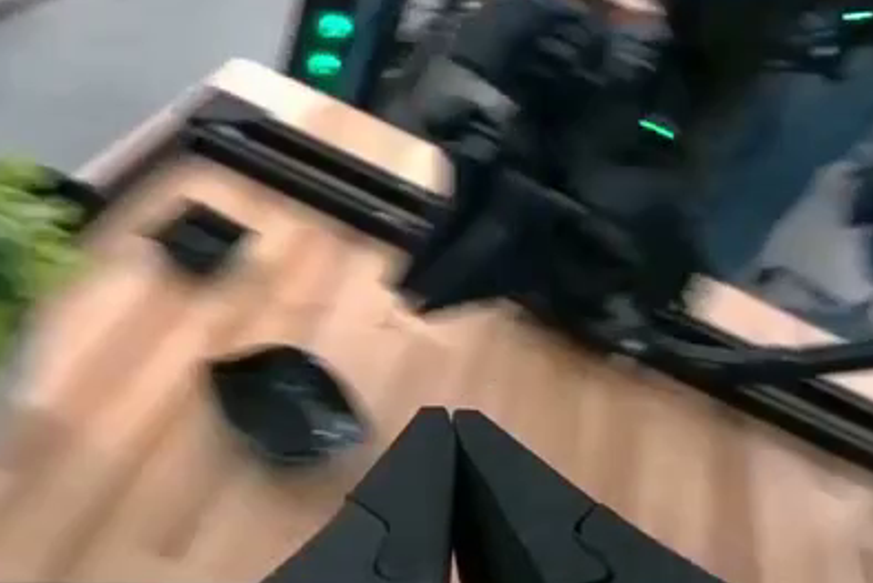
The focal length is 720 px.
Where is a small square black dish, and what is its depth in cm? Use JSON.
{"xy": [200, 238], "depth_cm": 54.4}
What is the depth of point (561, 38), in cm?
28.8
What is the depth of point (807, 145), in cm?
174.6
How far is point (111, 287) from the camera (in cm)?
49.6
